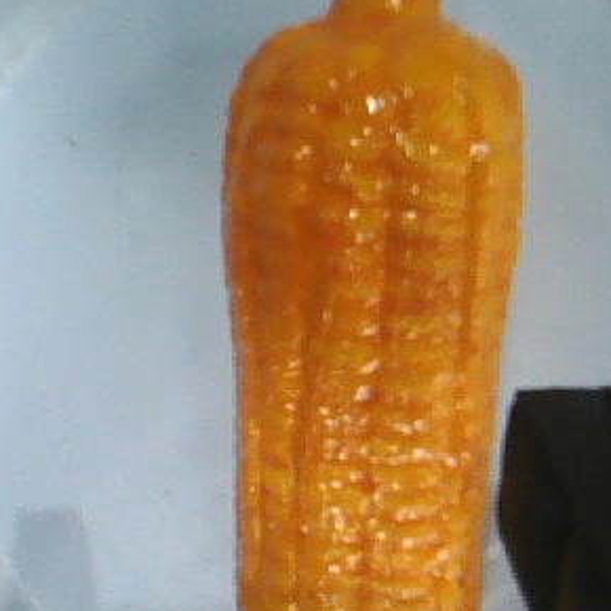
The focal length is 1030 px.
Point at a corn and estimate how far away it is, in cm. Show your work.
Pixel: (376, 123)
Edge pixels: (234, 349), (498, 349)
Apparent size = 498 - 234 = 264 px
Physical size: about 3.8 cm
Distance from the camera = focal length * physical size / apparent size = 1030 * 3.8 / 264 = 14.8 cm
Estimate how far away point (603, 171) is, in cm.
17.1
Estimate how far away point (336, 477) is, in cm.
14.6
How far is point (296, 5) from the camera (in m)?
0.180
